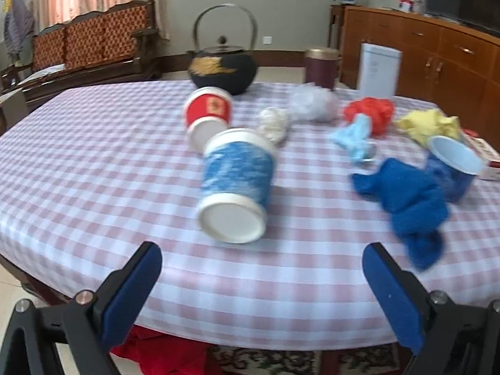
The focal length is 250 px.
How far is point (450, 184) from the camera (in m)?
0.227
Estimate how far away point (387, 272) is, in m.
0.083
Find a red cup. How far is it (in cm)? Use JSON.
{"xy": [208, 107], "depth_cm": 30.3}
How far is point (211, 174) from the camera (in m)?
0.199
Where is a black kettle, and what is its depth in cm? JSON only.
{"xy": [226, 67], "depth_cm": 44.0}
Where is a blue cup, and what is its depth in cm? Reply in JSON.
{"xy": [457, 170], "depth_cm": 21.3}
